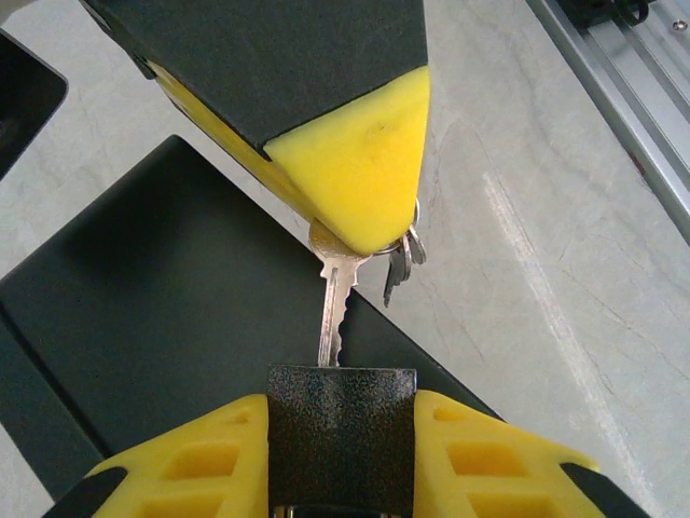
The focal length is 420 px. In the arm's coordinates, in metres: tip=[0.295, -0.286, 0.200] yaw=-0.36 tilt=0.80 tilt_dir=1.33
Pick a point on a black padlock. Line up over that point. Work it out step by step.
Black padlock: at (341, 432)
Going straight down, the gripper lands at: (342, 420)
Offset right in the image ≈ 0.001 m
Offset up in the image ≈ -0.002 m
Image right, in the arm's axes = (cos(yaw), sin(yaw)) = (cos(-0.36), sin(-0.36)) = (0.936, -0.352)
Image up, in the arm's axes = (-sin(yaw), cos(yaw)) = (0.352, 0.936)
Move = offset right · image right + offset up · image up = 0.001 · (0.936, -0.352) + (-0.002) · (0.352, 0.936) = (0.000, -0.002) m
Target = tip + move = (0.295, -0.286) + (0.000, -0.002) = (0.295, -0.288) m
Distance to move = √(0.000² + (-0.002)²) = 0.002 m
Lined up before the move (within 0.02 m)? 0.002 < 0.02, so yes
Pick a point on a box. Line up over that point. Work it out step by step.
Box: at (162, 281)
Going straight down, the gripper lands at: (342, 420)
Offset right in the image ≈ -0.051 m
Offset up in the image ≈ 0.036 m
Image right, in the arm's axes = (cos(yaw), sin(yaw)) = (cos(-0.36), sin(-0.36)) = (0.936, -0.352)
Image up, in the arm's axes = (-sin(yaw), cos(yaw)) = (0.352, 0.936)
Move = offset right · image right + offset up · image up = -0.051 · (0.936, -0.352) + 0.036 · (0.352, 0.936) = (-0.035, 0.052) m
Target = tip + move = (0.295, -0.286) + (-0.035, 0.052) = (0.260, -0.234) m
Distance to move = √((-0.035)² + 0.052²) = 0.063 m
Lined up before the move (within 0.02 m)? 0.063 ≥ 0.02, so no
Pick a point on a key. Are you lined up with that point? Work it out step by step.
Key: at (332, 313)
Going straight down, the gripper lands at: (342, 420)
Offset right in the image ≈ -0.002 m
Offset up in the image ≈ 0.024 m
Image right, in the arm's axes = (cos(yaw), sin(yaw)) = (cos(-0.36), sin(-0.36)) = (0.936, -0.352)
Image up, in the arm's axes = (-sin(yaw), cos(yaw)) = (0.352, 0.936)
Move = offset right · image right + offset up · image up = -0.002 · (0.936, -0.352) + 0.024 · (0.352, 0.936) = (0.007, 0.023) m
Target = tip + move = (0.295, -0.286) + (0.007, 0.023) = (0.302, -0.263) m
Distance to move = √(0.007² + 0.023²) = 0.024 m
Lined up (within 0.02 m)? 0.024 ≥ 0.02, so no
